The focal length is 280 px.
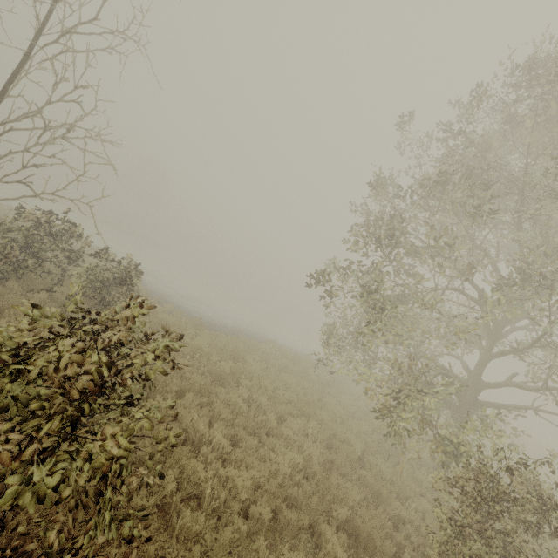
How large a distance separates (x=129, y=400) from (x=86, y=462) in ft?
3.68

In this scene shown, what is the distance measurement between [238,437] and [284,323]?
3148cm

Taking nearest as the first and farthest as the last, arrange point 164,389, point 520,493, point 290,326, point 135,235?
point 520,493, point 164,389, point 290,326, point 135,235

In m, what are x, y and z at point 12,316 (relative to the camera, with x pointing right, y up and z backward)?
(-6.16, -0.86, -6.45)

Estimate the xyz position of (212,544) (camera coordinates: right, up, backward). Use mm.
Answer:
(-888, -3533, -3713)

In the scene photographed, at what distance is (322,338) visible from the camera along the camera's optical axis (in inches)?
480

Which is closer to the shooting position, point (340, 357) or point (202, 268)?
point (340, 357)

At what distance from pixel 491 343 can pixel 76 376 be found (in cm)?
1165

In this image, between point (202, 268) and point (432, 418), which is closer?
point (432, 418)

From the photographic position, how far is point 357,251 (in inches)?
310

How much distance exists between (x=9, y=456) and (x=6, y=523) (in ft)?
5.46

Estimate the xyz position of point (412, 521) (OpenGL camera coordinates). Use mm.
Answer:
(3086, -5599, -6434)

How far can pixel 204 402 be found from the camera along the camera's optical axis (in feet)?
24.3

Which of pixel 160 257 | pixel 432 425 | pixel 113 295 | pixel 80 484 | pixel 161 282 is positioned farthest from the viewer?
pixel 160 257

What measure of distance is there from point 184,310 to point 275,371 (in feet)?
24.8

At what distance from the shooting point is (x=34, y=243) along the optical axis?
27.1 feet

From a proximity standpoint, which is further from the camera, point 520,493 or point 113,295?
point 113,295

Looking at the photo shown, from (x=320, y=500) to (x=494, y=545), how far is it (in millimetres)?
2905

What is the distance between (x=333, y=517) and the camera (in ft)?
18.8

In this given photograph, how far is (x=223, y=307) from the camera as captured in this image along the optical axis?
999 inches

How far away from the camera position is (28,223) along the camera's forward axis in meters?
7.69

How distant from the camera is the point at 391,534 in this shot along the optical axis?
19.0ft
